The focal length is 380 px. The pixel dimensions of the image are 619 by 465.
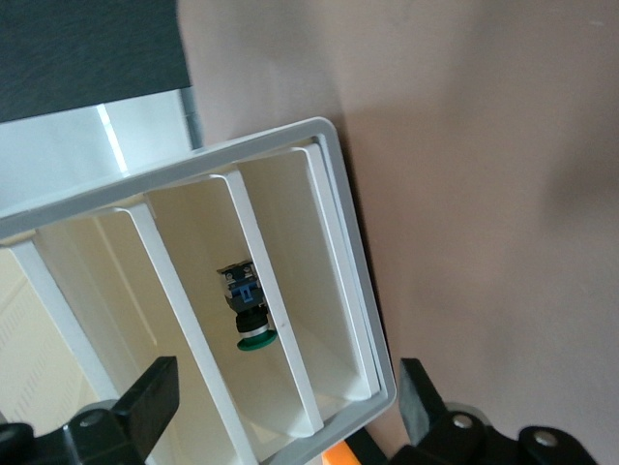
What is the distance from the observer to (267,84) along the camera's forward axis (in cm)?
38.4

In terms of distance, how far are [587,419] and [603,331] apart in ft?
0.184

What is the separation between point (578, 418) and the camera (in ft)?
0.635

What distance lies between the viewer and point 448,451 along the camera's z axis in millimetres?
92

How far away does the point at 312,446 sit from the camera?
339 mm

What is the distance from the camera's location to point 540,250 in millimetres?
180

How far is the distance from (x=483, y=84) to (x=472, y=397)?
210 mm

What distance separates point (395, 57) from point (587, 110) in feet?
0.365

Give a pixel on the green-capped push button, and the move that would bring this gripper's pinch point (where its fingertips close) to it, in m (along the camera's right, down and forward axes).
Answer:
[250, 312], offset (-0.046, 0.006, 0.172)

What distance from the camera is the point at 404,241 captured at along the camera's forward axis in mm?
274

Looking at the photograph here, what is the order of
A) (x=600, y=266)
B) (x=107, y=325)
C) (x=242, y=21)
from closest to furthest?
(x=600, y=266)
(x=107, y=325)
(x=242, y=21)

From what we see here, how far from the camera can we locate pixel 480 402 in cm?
26.0

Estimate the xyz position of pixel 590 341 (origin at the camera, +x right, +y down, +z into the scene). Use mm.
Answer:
(130, 49, 173)

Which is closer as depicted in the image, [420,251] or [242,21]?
[420,251]

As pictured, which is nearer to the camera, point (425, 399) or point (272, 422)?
point (425, 399)

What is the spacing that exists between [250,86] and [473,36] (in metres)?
0.301

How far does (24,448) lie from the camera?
9.7 cm

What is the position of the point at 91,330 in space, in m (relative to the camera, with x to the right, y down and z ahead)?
(-0.155, 0.066, 0.261)
